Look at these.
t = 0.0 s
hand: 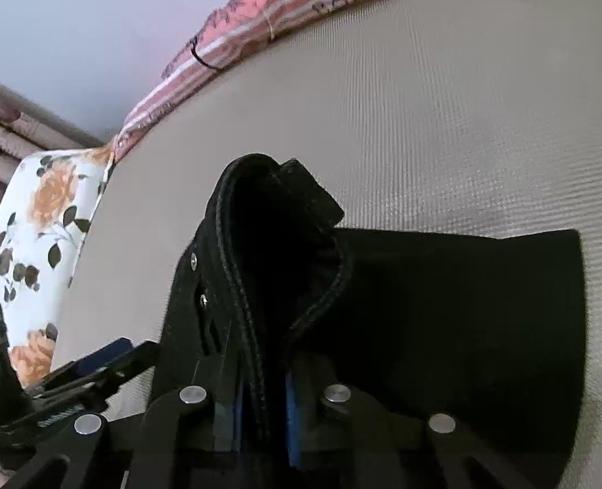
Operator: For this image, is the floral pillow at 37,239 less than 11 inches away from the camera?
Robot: No
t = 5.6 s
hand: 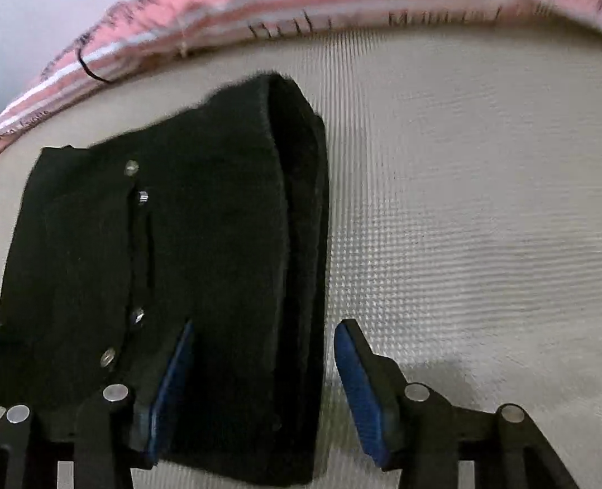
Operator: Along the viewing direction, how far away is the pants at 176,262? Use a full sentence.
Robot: The pants at 176,262 is at a depth of 6.0 inches.
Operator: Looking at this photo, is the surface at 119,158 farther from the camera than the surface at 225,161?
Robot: Yes
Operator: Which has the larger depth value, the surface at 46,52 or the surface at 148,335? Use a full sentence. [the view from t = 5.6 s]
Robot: Comparing how far the surface at 46,52 and the surface at 148,335 are from the camera, the farther is the surface at 46,52.
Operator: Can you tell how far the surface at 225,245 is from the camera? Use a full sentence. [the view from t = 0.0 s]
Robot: The surface at 225,245 sits 3.9 inches from the camera.
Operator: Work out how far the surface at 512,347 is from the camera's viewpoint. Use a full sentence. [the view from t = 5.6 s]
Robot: The distance between the lens and the surface at 512,347 is 5.3 inches.
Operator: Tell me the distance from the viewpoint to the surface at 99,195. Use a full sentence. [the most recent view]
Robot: The camera is separated from the surface at 99,195 by 7.4 inches.
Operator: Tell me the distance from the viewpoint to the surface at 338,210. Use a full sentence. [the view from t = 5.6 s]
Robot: The estimated depth of the surface at 338,210 from the camera is 7.3 inches.
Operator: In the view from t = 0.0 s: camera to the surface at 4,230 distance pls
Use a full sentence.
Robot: The estimated depth of the surface at 4,230 from the camera is 25.0 inches.
